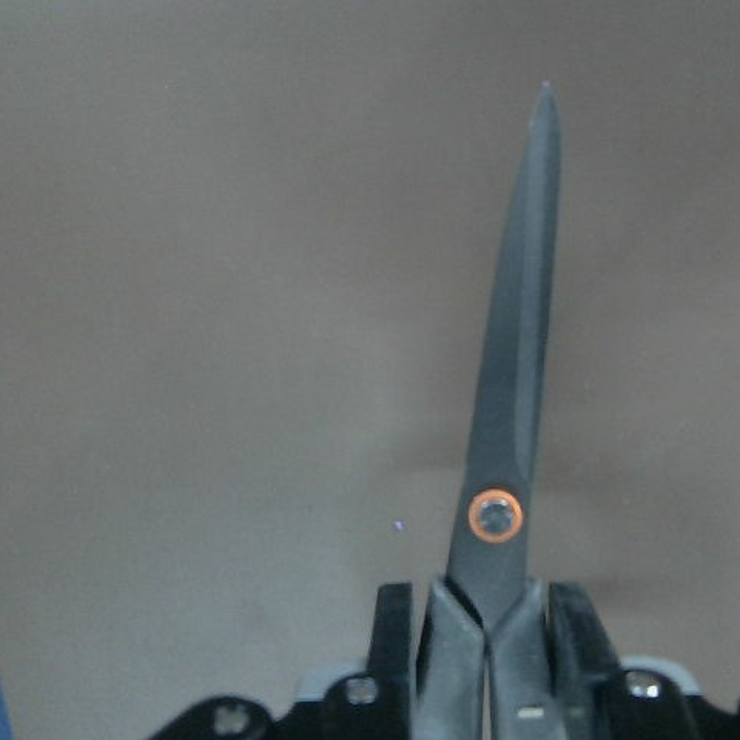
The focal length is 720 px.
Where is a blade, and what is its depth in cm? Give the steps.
Location: (487, 561)
Opposite edges: (482, 621), (523, 156)
Span in the image = sqrt((523 - 482)^2 + (621 - 156)^2) = 467 px
Physical span ≈ 9.3 cm
Depth = focal length * physical span / span in the image = 720 * 9.3 / 467 = 14.3 cm
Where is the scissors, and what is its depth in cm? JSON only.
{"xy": [507, 631], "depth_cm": 14.0}
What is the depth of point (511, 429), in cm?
13.8
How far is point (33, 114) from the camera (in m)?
0.17
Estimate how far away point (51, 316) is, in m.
0.19
